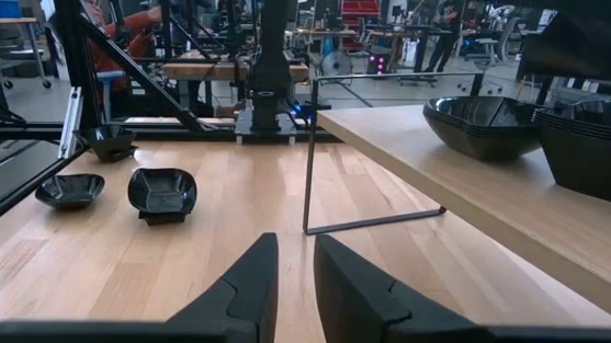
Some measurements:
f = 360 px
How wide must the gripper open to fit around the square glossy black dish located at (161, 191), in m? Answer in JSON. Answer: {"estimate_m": 0.087}
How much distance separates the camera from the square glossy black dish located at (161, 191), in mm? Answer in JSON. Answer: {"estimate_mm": 505}
